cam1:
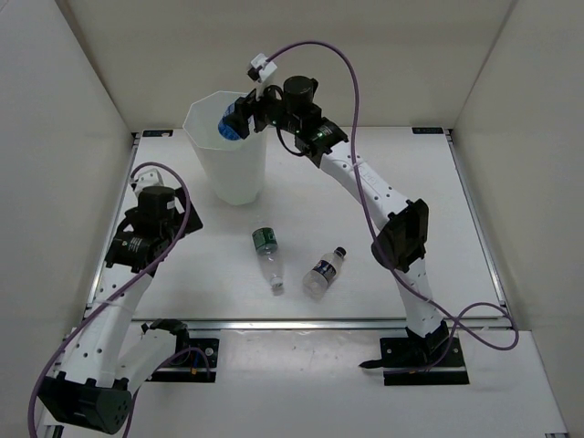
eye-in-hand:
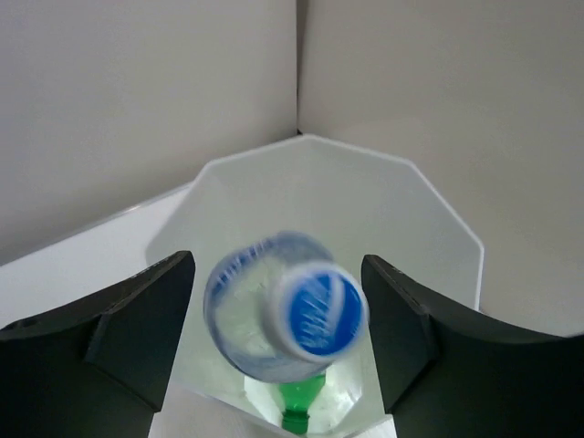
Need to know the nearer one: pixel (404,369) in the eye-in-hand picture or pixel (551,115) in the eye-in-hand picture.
pixel (404,369) in the eye-in-hand picture

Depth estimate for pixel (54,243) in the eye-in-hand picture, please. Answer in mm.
595mm

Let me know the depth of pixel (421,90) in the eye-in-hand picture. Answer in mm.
413mm

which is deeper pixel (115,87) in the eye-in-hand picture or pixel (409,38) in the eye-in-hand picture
pixel (115,87) in the eye-in-hand picture

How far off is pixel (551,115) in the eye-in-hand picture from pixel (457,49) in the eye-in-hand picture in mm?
112mm

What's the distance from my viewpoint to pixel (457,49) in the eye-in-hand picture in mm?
357mm

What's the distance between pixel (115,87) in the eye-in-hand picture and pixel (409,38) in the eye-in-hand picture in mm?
380mm

